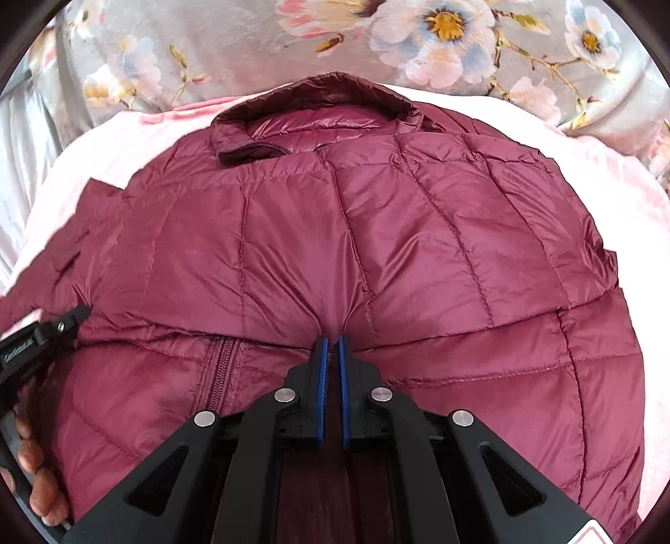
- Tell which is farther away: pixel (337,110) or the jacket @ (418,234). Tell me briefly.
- Pixel (337,110) is further.
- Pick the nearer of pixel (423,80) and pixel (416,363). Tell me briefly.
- That's pixel (416,363).
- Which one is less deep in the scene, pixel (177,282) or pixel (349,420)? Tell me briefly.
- Pixel (349,420) is nearer the lens.
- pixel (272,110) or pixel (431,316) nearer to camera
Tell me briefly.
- Looks like pixel (431,316).
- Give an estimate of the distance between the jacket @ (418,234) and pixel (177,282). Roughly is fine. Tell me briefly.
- approx 14 centimeters
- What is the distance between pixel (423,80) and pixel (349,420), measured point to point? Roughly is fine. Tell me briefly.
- ~49 centimeters
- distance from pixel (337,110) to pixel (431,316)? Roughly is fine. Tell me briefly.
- Roughly 26 centimeters.
